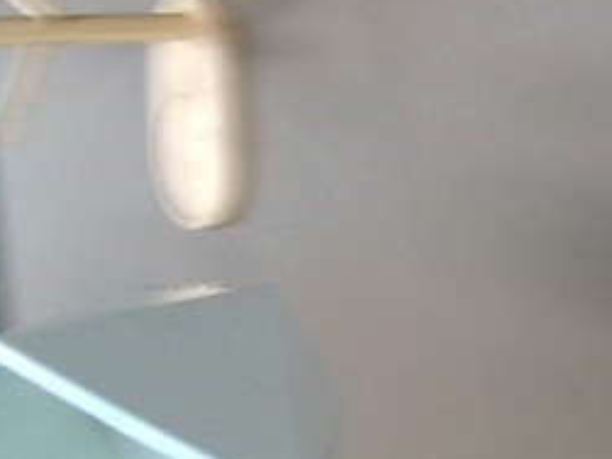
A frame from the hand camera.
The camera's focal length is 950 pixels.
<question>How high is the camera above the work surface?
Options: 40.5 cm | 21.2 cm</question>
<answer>40.5 cm</answer>
